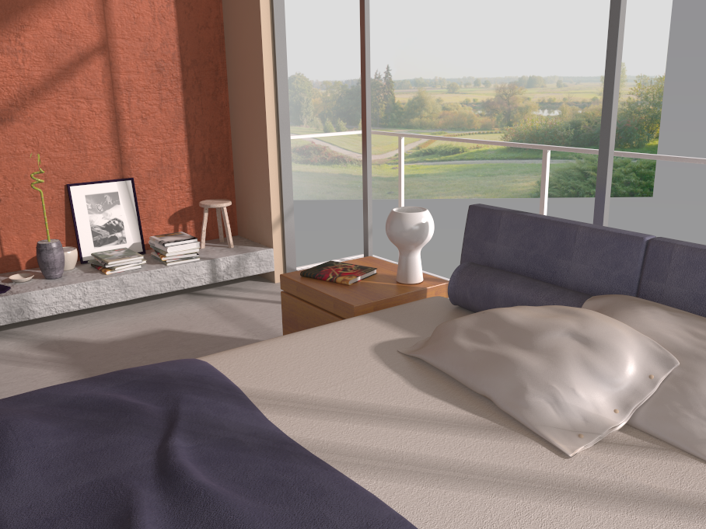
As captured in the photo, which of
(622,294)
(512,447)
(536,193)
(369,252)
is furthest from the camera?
(536,193)

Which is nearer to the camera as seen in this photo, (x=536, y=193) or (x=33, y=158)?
(x=33, y=158)

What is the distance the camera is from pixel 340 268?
133 inches

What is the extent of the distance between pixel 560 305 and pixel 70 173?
3702mm

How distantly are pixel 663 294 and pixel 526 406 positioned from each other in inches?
28.4

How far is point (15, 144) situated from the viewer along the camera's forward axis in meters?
4.52

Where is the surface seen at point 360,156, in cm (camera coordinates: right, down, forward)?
(23, -341, 2180)

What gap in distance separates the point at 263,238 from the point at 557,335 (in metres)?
3.49

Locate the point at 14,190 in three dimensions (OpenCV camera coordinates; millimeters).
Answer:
(-2236, -487, 4572)

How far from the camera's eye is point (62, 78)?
461 cm

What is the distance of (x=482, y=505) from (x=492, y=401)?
0.48 metres

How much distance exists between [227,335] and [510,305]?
84.0 inches

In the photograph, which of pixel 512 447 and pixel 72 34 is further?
pixel 72 34

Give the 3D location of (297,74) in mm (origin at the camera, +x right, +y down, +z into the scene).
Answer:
(-1705, -5843, 21255)

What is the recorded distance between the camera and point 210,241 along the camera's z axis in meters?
5.42

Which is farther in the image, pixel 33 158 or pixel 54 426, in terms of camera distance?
pixel 33 158

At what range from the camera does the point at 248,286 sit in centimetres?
516

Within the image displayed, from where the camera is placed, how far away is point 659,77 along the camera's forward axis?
20572mm

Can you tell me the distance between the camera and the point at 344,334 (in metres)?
2.58

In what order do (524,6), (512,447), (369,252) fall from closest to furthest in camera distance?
1. (512,447)
2. (369,252)
3. (524,6)

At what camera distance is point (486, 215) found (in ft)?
9.45

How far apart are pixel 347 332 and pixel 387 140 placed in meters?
19.5

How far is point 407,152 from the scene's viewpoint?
2167 centimetres
